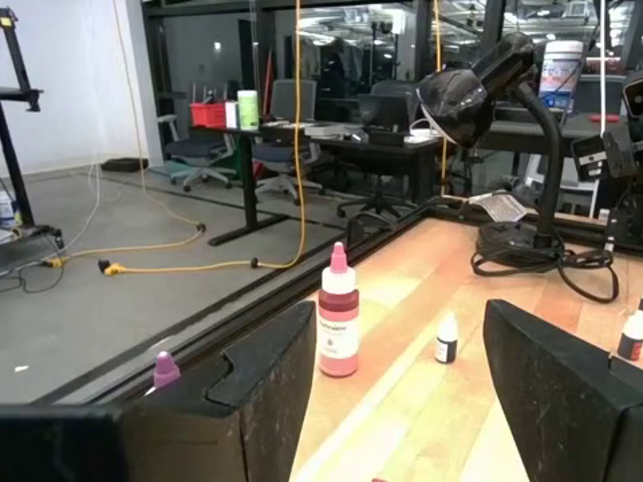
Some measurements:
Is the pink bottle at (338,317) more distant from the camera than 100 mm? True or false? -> True
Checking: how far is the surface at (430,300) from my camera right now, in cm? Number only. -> 51
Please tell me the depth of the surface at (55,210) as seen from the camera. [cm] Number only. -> 366
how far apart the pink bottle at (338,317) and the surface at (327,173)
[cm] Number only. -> 392
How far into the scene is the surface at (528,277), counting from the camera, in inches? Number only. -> 22
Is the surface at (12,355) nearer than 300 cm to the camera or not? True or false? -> True
